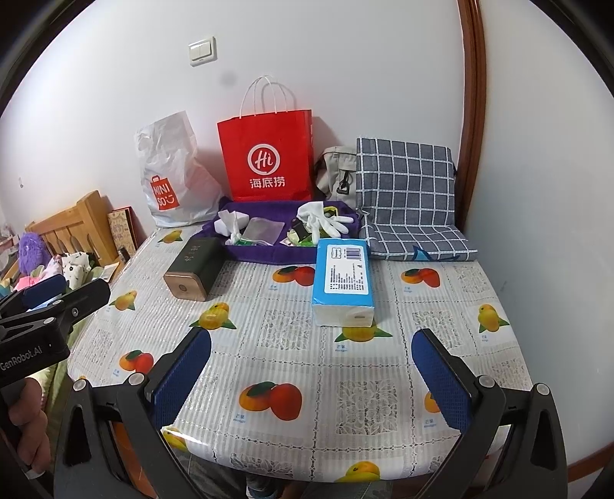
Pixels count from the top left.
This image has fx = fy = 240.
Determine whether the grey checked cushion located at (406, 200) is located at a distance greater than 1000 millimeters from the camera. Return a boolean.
False

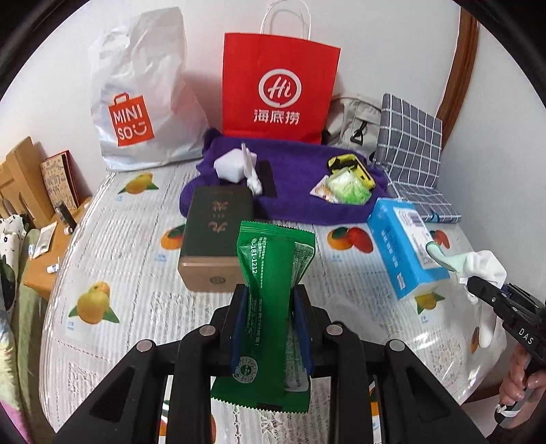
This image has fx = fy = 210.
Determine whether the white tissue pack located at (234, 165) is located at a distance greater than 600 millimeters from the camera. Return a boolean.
False

